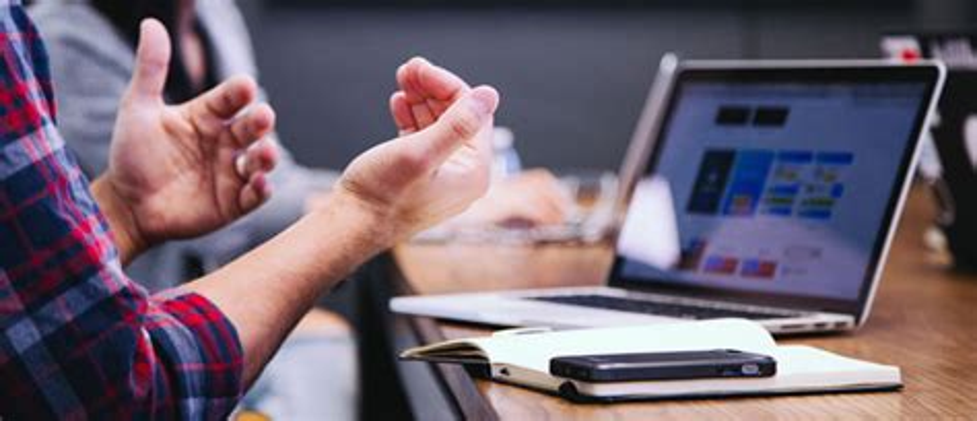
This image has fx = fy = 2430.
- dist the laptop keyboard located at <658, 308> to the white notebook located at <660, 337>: 0.23m
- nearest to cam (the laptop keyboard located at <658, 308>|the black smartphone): The black smartphone
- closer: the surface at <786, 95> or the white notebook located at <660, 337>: The white notebook located at <660, 337>
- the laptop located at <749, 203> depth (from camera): 1.57m
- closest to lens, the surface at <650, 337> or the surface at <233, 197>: The surface at <650, 337>
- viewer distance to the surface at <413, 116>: 1.45m
